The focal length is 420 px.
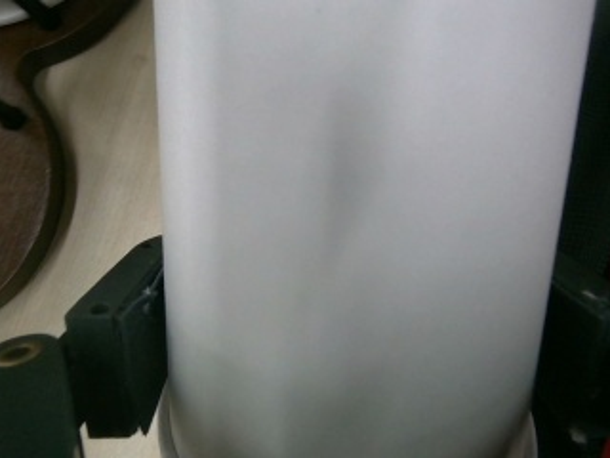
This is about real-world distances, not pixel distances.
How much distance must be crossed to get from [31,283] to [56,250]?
0.047ft

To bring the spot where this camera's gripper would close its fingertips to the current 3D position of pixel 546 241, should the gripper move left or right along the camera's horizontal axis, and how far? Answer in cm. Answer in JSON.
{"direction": "right", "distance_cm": 2.7}

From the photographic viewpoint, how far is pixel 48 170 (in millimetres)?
140

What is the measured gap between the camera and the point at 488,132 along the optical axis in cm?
4.9

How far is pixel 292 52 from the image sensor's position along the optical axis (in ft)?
0.151

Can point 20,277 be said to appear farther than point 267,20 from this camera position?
Yes

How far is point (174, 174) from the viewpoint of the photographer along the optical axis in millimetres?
57

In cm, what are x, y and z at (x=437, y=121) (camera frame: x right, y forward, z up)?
(1.5, 4.8, 1.2)

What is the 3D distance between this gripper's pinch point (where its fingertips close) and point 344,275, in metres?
0.062

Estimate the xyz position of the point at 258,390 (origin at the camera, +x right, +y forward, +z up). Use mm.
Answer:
(-7, 58, -23)

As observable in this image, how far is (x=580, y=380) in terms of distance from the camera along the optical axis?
0.067 metres

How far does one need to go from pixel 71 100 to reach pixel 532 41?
15.8 cm

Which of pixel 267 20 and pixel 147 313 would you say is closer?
pixel 267 20

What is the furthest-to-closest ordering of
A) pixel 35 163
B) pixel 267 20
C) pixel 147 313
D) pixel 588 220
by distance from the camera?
pixel 588 220 > pixel 35 163 > pixel 147 313 > pixel 267 20

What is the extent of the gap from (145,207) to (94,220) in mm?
19

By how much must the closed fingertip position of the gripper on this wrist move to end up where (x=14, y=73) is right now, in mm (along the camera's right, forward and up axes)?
(-110, 29, 62)

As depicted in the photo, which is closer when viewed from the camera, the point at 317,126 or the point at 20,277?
the point at 317,126

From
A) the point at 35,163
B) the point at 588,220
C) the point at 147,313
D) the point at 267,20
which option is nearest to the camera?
the point at 267,20

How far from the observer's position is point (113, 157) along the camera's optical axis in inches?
6.01

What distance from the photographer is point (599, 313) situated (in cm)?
6.3

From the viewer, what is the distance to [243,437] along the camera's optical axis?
6.1cm

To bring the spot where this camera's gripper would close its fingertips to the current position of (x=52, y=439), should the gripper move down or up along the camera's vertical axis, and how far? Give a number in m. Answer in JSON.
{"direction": "down", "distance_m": 0.017}

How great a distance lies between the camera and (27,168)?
0.140 m

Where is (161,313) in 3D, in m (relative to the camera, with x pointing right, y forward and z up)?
(-0.027, 0.076, -0.016)

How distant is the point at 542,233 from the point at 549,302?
0.069 feet

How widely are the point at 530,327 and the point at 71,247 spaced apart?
147mm

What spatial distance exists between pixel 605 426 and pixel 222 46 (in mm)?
81
